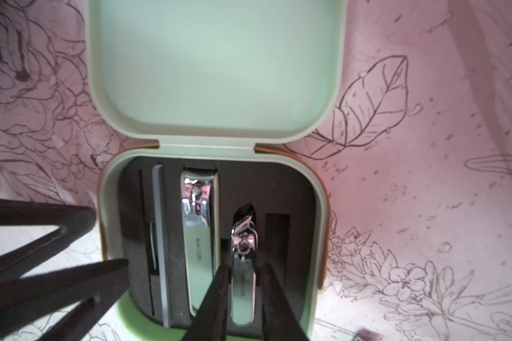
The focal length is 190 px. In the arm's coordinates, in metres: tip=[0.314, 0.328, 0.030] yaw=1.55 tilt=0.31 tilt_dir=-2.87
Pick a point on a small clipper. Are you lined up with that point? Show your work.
Small clipper: pixel (243, 283)
Going straight down, the gripper lands at: (246, 268)
Gap right in the picture ≈ -0.002 m
Gap up in the picture ≈ -0.009 m
Picture right, in the arm's axes = (cos(yaw), sin(yaw)) = (cos(1.55), sin(1.55)) = (0.021, 1.000)
Picture up, in the arm's axes = (-sin(yaw), cos(yaw)) = (-1.000, 0.021)
Move = gap right × picture right + gap up × picture up = -0.002 × (0.021, 1.000) + (-0.009) × (-1.000, 0.021) = (0.009, -0.002) m
New position = tip + move = (0.314, 0.328) + (0.009, -0.002) = (0.323, 0.326) m
Length of the move = √(0.009² + (-0.002)²) = 0.009 m
Lined up (within 0.02 m)? 0.009 < 0.02, so yes
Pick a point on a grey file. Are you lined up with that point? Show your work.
Grey file: pixel (161, 236)
Going straight down, the gripper lands at: (246, 268)
Gap right in the picture ≈ -0.044 m
Gap up in the picture ≈ 0.016 m
Picture right, in the arm's axes = (cos(yaw), sin(yaw)) = (cos(1.55), sin(1.55)) = (0.021, 1.000)
Picture up, in the arm's axes = (-sin(yaw), cos(yaw)) = (-1.000, 0.021)
Move = gap right × picture right + gap up × picture up = -0.044 × (0.021, 1.000) + 0.016 × (-1.000, 0.021) = (-0.017, -0.044) m
New position = tip + move = (0.314, 0.328) + (-0.017, -0.044) = (0.297, 0.284) m
Length of the move = √((-0.017)² + (-0.044)²) = 0.047 m
Lined up (within 0.02 m)? 0.047 ≥ 0.02, so no
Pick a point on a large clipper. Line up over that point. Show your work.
Large clipper: pixel (198, 236)
Going straight down, the gripper lands at: (246, 268)
Gap right in the picture ≈ -0.024 m
Gap up in the picture ≈ 0.016 m
Picture right, in the arm's axes = (cos(yaw), sin(yaw)) = (cos(1.55), sin(1.55)) = (0.021, 1.000)
Picture up, in the arm's axes = (-sin(yaw), cos(yaw)) = (-1.000, 0.021)
Move = gap right × picture right + gap up × picture up = -0.024 × (0.021, 1.000) + 0.016 × (-1.000, 0.021) = (-0.017, -0.024) m
New position = tip + move = (0.314, 0.328) + (-0.017, -0.024) = (0.297, 0.304) m
Length of the move = √((-0.017)² + (-0.024)²) = 0.029 m
Lined up before the move (within 0.02 m)? 0.029 ≥ 0.02, so no
